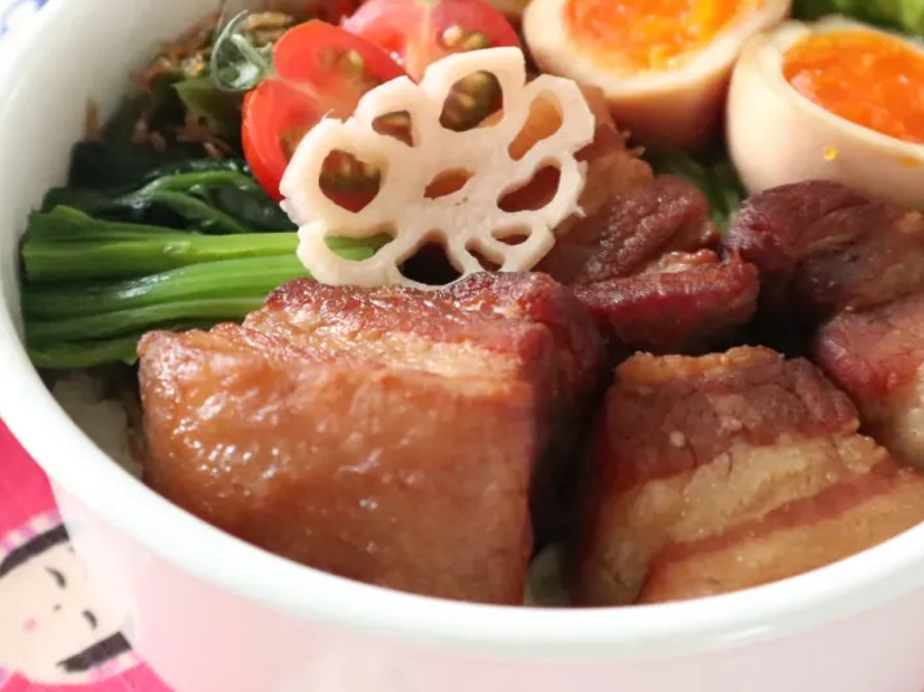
How much distance separates the camera from the halved soft-boiled egg near (860,113)?
[A] 29.0 inches [B] 13.4 inches

B

Measure longest side of the braised pork belly chunk near (381,427).
[A] 1.2 inches [B] 7.3 inches [C] 2.2 inches [D] 4.0 inches

C

The halved soft-boiled egg near (860,113) to the orange egg yolk near (888,89), how far in inches?

0.3 inches

